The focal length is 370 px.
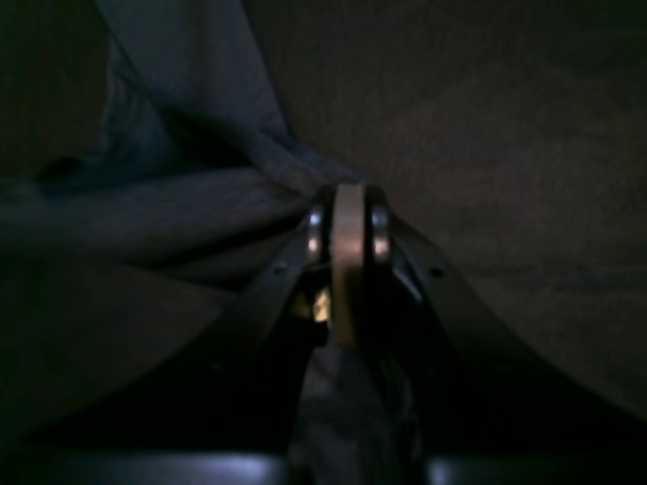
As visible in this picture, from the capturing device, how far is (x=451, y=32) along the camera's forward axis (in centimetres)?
20.9

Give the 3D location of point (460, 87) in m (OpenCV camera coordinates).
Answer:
(0.079, -0.089, 0.207)

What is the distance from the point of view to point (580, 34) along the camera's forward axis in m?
0.195

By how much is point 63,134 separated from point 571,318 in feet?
1.067

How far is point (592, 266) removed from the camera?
19.0 cm

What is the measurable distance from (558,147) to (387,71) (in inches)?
4.22

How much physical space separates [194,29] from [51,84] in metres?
0.108

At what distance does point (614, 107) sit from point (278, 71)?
0.638 ft

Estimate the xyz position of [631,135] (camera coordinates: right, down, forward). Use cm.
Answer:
(17.1, -5.9, 18.9)

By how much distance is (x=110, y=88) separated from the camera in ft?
0.780

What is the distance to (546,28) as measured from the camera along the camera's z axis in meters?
0.199

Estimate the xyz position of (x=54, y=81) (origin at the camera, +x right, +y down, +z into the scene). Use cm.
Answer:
(-17.1, -10.3, 25.1)

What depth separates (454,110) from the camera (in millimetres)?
207

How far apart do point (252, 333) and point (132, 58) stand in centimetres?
22.6

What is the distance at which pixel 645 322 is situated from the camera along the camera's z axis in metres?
0.184

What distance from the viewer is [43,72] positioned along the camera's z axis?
9.97 inches

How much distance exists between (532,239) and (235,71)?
19.1 centimetres

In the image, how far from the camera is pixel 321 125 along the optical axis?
0.221 m
